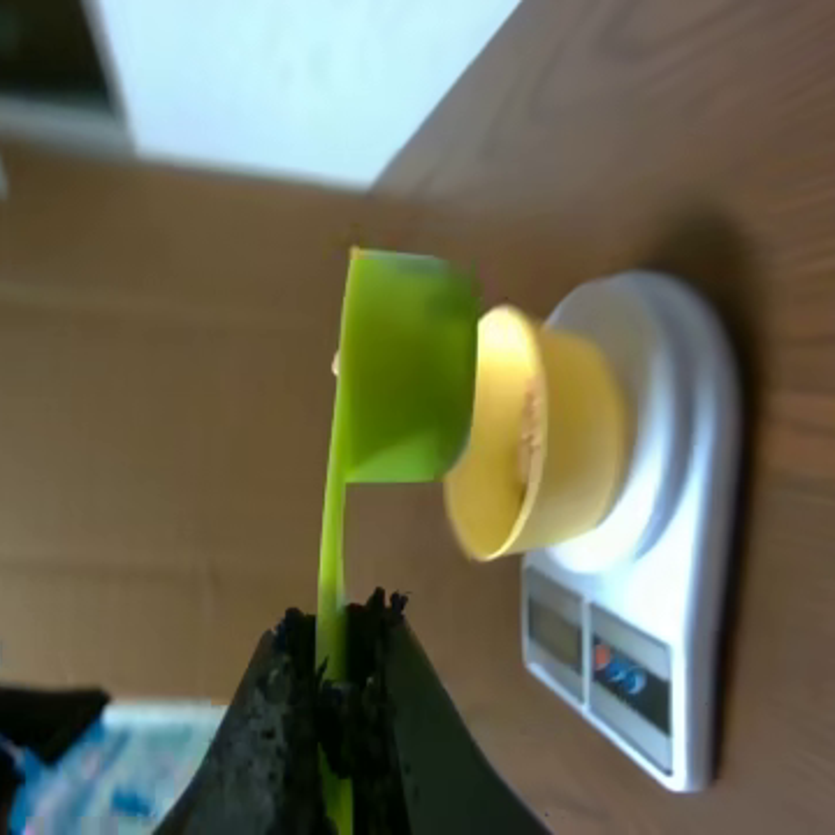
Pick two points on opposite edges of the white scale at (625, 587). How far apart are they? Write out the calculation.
Physical size ~ 21.7 cm
Edges: (612, 740), (651, 273)
Size in pixels = sqrt((651 - 612)**2 + (740 - 273)**2) = 469 px
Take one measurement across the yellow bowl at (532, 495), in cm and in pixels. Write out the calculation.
Physical size ~ 10.0 cm
Edges: (517, 551), (564, 331)
Size in pixels = sqrt((564 - 517)**2 + (551 - 331)**2) = 225 px
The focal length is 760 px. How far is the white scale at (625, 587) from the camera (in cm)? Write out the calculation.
Distance = focal length * physical size / size in pixels = 760 * 21.7 / 469 = 35.2 cm
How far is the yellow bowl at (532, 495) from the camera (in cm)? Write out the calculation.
Distance = focal length * physical size / size in pixels = 760 * 10.0 / 225 = 33.8 cm
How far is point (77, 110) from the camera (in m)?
1.06
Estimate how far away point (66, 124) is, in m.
1.08
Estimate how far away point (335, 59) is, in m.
0.73
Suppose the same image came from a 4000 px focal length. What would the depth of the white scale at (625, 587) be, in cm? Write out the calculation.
Distance = focal length * physical size / size in pixels = 4000 * 21.7 / 469 = 185.1 cm
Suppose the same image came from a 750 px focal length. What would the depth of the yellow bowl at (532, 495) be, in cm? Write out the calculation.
Distance = focal length * physical size / size in pixels = 750 * 10.0 / 225 = 33.3 cm
